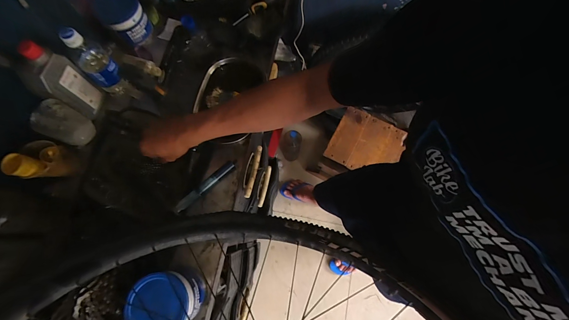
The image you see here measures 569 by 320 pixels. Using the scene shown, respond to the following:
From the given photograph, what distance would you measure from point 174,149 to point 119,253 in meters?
0.19

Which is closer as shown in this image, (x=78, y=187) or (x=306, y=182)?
(x=78, y=187)

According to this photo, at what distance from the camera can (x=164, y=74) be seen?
24.57 inches

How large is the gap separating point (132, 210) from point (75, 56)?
0.33 m

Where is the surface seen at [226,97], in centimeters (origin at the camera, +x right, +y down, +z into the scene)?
(-13.0, -14.2, 58.7)

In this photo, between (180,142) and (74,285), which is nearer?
(74,285)

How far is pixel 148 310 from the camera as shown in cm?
41.9

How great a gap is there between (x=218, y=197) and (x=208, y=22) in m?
0.44

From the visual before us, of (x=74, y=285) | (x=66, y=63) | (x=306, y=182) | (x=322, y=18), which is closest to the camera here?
(x=74, y=285)

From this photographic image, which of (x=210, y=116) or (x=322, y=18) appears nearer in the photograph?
(x=210, y=116)

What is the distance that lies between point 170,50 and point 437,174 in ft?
2.10

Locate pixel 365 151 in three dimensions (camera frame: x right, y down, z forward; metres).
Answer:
(0.330, -0.035, 1.057)

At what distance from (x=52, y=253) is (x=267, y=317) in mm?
992

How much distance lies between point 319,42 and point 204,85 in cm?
83.6

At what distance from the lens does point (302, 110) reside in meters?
0.44

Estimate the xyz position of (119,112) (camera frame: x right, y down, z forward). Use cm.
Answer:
(-39.4, -11.4, 62.1)

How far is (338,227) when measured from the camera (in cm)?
137.0

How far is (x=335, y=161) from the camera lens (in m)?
1.04

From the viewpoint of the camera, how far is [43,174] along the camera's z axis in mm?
499

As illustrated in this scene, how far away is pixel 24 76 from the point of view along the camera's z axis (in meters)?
0.47

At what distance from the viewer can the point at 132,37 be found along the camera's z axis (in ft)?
2.09

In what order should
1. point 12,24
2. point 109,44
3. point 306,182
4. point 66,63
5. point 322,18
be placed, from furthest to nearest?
point 306,182 → point 322,18 → point 109,44 → point 66,63 → point 12,24

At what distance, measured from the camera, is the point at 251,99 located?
1.413 feet
